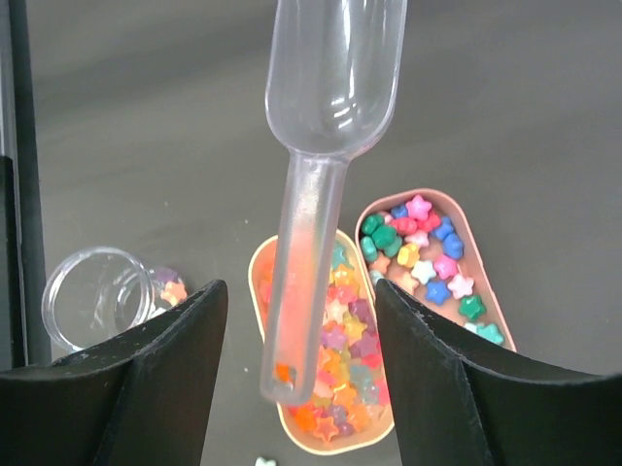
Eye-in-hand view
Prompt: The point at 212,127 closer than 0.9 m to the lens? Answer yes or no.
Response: yes

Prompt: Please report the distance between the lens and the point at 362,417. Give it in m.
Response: around 0.332 m

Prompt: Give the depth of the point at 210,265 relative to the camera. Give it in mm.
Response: around 394 mm

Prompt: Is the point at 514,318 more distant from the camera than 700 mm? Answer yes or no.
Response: no

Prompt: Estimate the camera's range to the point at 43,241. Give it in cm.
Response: around 42.1 cm

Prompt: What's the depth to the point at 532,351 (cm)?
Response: around 35.0 cm

